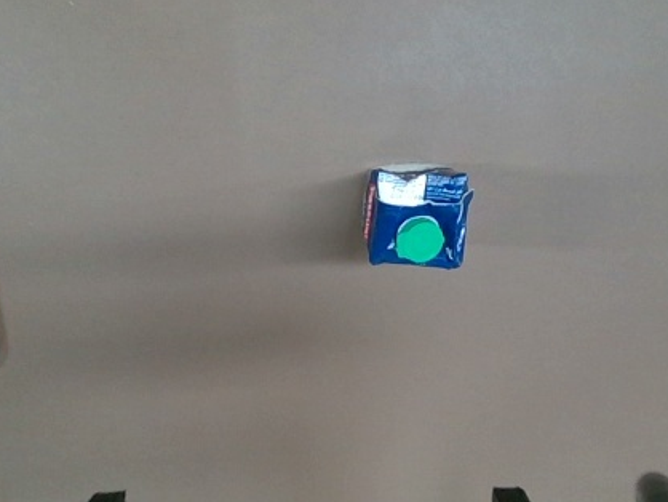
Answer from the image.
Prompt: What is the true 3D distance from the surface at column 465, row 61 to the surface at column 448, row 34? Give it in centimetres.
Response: Best guess: 3.1 centimetres.

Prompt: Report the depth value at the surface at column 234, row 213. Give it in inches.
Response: The depth is 25.3 inches.

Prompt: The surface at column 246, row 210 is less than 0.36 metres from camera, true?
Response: No

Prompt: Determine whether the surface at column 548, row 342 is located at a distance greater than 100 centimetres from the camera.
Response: No

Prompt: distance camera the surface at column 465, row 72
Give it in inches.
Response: Roughly 23.8 inches.

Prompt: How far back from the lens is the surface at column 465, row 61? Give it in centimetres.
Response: It's about 60.3 centimetres away.

